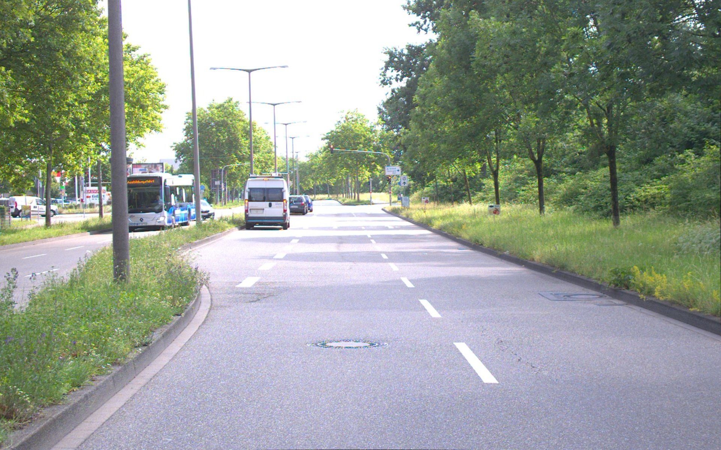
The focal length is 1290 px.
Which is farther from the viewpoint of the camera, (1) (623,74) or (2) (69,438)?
(1) (623,74)

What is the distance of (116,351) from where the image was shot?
10.7m

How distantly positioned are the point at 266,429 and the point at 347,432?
0.55 meters

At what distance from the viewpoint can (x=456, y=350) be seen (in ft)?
43.4

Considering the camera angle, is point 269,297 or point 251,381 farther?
point 269,297

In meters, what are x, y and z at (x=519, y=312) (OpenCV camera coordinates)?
(2.22, 1.27, 17.71)

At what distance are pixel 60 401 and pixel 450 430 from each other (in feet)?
8.62

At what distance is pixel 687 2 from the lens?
2685 centimetres

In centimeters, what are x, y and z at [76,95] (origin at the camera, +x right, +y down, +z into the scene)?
(-1209, -532, 5519)

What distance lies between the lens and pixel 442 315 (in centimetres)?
1722

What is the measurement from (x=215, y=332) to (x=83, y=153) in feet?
195

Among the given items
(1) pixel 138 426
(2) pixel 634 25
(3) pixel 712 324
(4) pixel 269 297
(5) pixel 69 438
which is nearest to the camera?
(5) pixel 69 438

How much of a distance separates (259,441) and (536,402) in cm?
269

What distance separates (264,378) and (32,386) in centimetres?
249

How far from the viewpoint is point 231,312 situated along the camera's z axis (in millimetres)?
17390

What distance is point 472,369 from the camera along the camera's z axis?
11749mm

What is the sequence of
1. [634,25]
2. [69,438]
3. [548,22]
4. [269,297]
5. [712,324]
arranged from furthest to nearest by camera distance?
[548,22] > [634,25] > [269,297] > [712,324] > [69,438]

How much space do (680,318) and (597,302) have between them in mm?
3117

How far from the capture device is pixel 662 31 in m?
24.5

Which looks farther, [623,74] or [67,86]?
[67,86]

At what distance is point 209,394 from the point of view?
10.3 metres

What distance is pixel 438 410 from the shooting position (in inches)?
378

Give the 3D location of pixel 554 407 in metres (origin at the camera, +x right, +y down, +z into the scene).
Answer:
(1.48, 1.40, 9.68)
